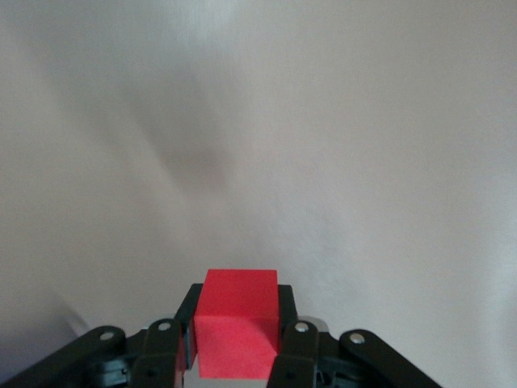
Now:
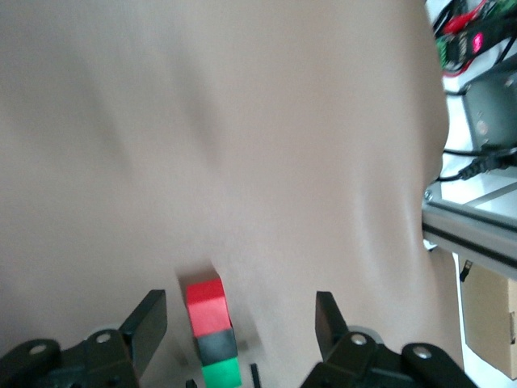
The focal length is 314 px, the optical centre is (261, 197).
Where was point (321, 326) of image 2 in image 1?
on the gripper
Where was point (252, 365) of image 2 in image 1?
out of view
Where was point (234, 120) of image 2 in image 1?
[365, 281]
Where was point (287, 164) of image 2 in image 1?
[418, 311]
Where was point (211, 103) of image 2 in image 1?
[343, 270]
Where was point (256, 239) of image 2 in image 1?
hidden
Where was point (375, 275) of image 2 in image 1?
out of view
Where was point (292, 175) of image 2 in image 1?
[423, 319]
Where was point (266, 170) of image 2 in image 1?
[396, 319]
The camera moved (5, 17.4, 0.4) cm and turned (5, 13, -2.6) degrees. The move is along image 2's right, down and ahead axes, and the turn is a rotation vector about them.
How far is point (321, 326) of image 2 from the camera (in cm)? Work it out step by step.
In image 1: it moves with the camera, so can't triangulate
Estimated depth: about 13.7 cm
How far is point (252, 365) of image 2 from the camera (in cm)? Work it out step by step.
In image 1: out of view, so can't triangulate
Estimated depth: about 33.4 cm
